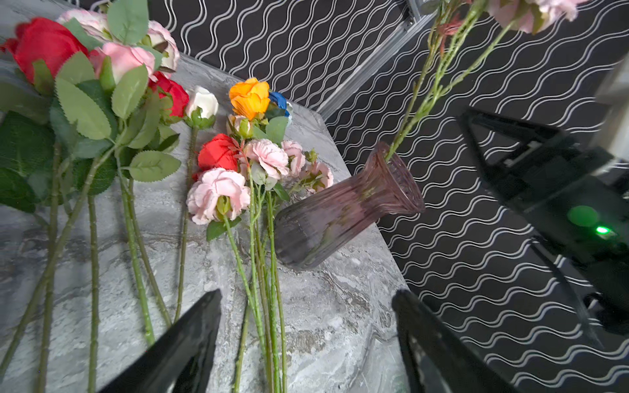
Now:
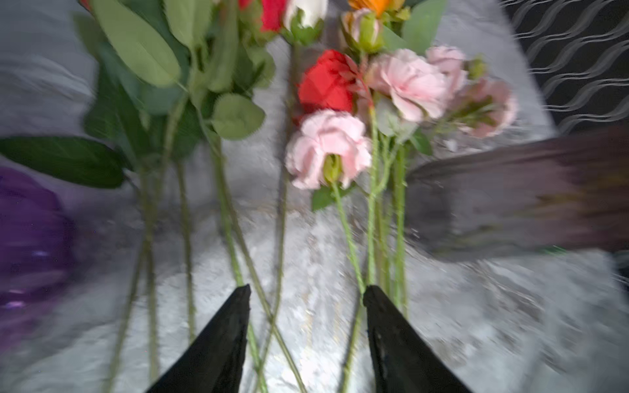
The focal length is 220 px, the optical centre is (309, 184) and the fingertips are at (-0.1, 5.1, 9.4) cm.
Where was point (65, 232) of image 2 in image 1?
out of view
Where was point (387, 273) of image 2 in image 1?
[267, 284]
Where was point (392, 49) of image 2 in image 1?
[259, 138]
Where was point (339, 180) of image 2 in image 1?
[229, 214]
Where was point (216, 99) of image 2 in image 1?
[136, 153]
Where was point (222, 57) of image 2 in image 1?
[143, 127]
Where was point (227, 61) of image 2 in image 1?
[148, 130]
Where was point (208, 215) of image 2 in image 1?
[111, 245]
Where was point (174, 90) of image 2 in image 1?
[104, 144]
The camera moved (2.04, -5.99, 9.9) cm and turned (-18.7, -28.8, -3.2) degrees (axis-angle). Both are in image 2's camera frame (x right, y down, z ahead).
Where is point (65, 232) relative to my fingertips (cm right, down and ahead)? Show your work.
Same point in image 1: out of view, so can't triangulate
Depth by eye: about 13.2 cm
Right of the camera: about -14.7 cm
Down from the camera: about 2.7 cm
From the fingertips = (right, down, depth) - fingertips = (-14.7, 2.7, 13.2) - (-0.1, 5.1, 9.4) = (-14.6, -2.4, 3.8) cm
Between the fingers? no
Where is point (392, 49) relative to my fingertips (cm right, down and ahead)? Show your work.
Same point in image 1: (259, 138)
Lens distortion: small, but non-square pixels can throw off triangulation
Depth by eye: about 21.4 cm
Right of the camera: about 8.1 cm
Down from the camera: about -12.3 cm
From the fingertips = (right, down, depth) - fingertips = (8.1, -12.3, 21.4) - (-0.1, 5.1, 9.4) = (8.2, -17.4, 12.0) cm
Between the fingers? no
